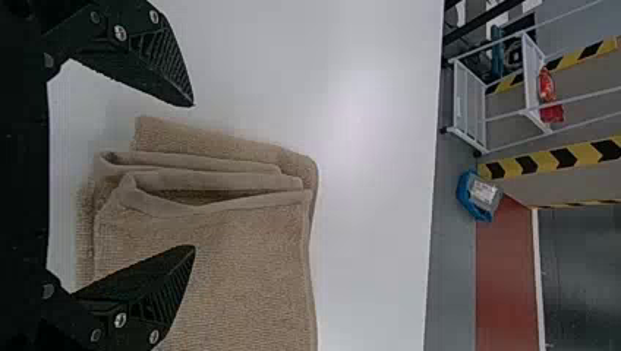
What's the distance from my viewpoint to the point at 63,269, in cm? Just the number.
22.2
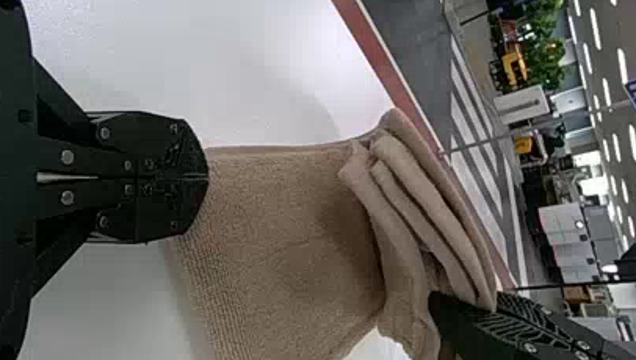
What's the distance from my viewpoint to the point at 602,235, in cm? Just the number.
649.7
